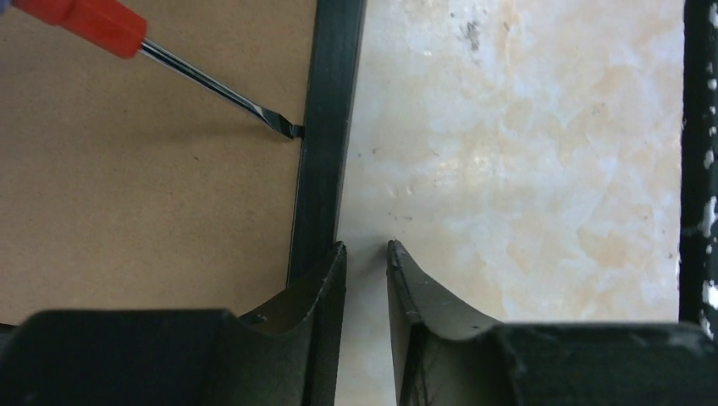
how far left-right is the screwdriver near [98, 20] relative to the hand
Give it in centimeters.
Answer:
left by 6.1 centimeters
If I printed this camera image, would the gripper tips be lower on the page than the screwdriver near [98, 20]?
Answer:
yes
